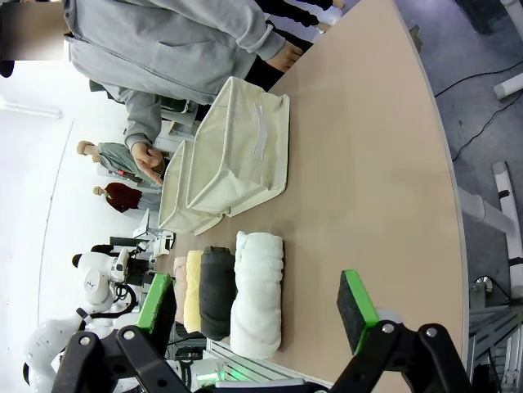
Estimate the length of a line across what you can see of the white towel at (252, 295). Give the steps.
True size ~ 7.5 cm
Edges: (236, 295), (281, 296)
Apparent size = sqrt((281 - 236)**2 + (296 - 295)**2) = 45 px
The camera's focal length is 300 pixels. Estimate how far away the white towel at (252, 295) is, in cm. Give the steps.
Depth = focal length * true size / apparent size = 300 * 7.5 / 45 = 50.0 cm
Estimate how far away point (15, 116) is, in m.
3.926
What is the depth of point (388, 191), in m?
0.342
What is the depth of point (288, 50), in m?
0.626
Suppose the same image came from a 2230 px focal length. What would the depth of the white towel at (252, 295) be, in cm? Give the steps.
Depth = focal length * true size / apparent size = 2230 * 7.5 / 45 = 371.7 cm
